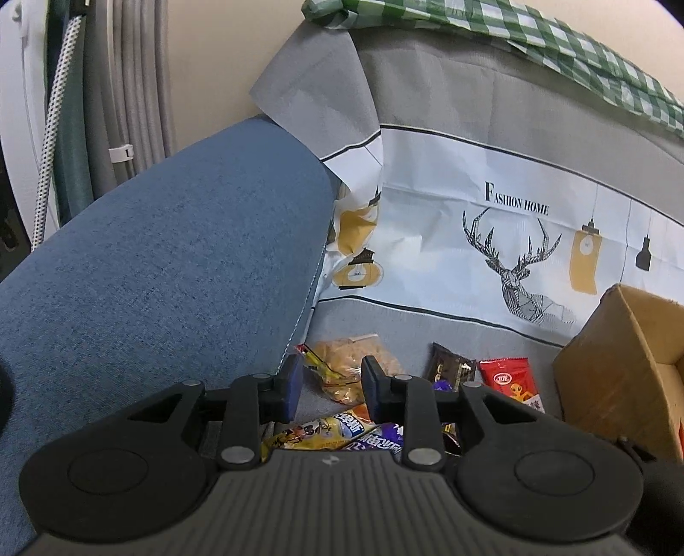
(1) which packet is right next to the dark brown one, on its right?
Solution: the red packet
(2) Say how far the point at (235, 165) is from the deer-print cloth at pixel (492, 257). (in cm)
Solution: 38.7 cm
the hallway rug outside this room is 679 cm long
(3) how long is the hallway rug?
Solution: the hallway rug is 679 cm long.
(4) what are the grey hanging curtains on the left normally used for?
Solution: covering a window or doorway
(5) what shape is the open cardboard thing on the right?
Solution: boxy, with straight edges
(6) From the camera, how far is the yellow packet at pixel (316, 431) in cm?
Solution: About 22.0 cm.
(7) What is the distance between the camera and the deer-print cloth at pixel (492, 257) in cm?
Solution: Close to 44.6 cm.
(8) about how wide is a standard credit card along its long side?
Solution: a standard credit card is about 8.6 cm along its long side.
